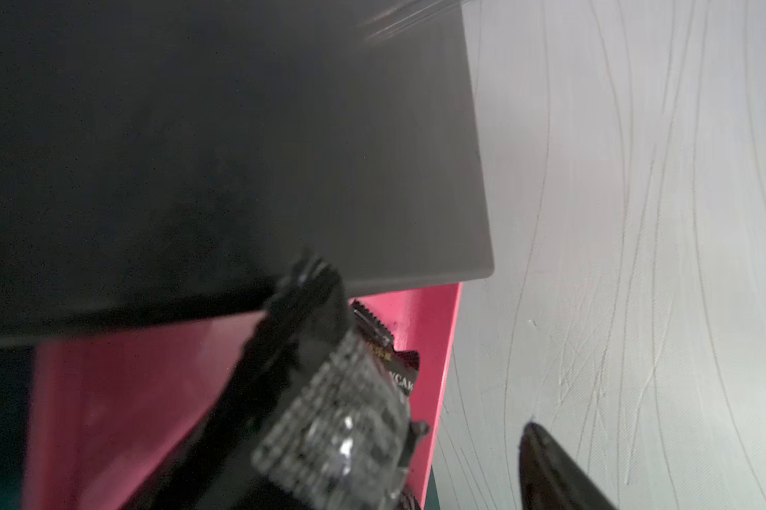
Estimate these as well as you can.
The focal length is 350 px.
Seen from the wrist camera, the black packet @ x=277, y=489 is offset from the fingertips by 0.017 metres to the left.
